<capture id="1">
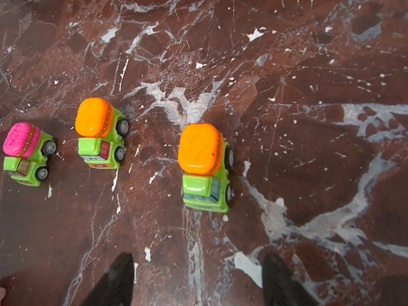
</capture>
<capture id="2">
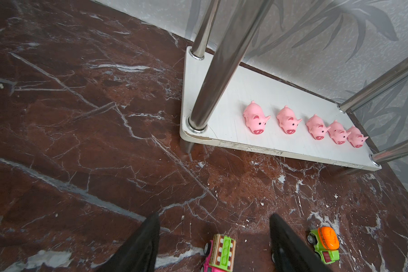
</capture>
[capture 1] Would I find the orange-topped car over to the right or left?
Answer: Left
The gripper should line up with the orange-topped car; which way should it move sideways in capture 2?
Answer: Right
